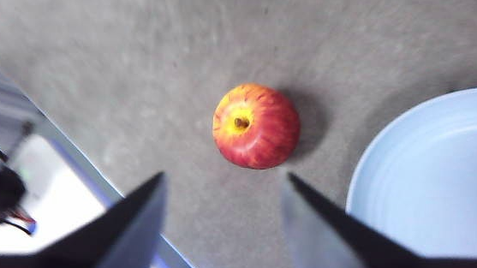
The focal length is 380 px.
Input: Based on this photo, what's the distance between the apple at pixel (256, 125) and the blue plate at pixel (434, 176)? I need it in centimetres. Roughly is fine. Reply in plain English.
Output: It comes to 14 centimeters.
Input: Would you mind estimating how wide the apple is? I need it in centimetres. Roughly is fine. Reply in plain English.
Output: Just about 8 centimeters.
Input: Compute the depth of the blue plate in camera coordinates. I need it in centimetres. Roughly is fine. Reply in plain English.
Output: Estimated at 30 centimeters.
